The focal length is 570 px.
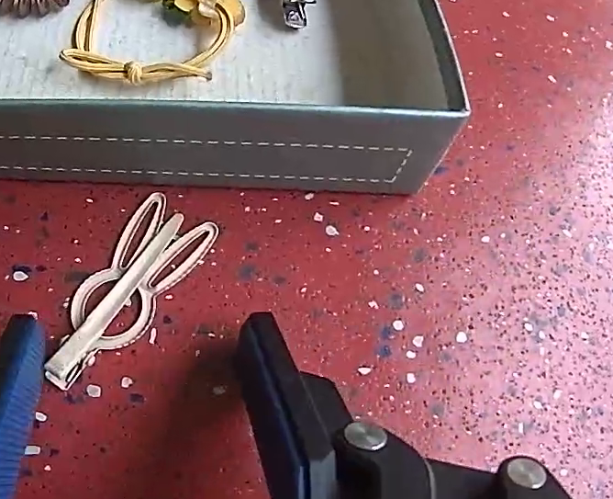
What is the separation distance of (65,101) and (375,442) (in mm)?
92

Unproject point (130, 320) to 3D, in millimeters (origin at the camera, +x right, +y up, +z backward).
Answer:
(-41, -17, -130)

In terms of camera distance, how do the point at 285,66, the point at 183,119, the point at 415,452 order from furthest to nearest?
the point at 285,66 → the point at 183,119 → the point at 415,452

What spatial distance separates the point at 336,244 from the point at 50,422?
8.5 cm

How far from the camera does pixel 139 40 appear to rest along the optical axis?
0.17 metres

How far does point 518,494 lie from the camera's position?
0.07 m

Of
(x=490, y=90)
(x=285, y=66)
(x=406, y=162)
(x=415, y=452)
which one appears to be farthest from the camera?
(x=490, y=90)

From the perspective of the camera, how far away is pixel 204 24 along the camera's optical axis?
171 mm

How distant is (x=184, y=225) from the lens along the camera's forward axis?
144 millimetres

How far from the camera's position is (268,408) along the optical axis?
0.306 feet

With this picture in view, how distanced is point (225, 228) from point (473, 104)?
10.0 centimetres

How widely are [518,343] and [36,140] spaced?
13.8 centimetres

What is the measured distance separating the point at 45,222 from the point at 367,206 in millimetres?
88

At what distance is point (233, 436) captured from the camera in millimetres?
124

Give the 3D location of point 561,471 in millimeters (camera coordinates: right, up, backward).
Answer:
(74, -60, -137)

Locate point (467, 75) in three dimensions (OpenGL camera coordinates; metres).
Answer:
(0.061, 0.060, -0.194)

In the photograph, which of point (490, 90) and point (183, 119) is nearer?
point (183, 119)

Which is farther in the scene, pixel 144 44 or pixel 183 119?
pixel 144 44

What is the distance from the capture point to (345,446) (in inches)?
3.20

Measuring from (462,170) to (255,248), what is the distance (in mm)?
72

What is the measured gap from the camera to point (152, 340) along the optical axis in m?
0.13

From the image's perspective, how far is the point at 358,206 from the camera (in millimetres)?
159
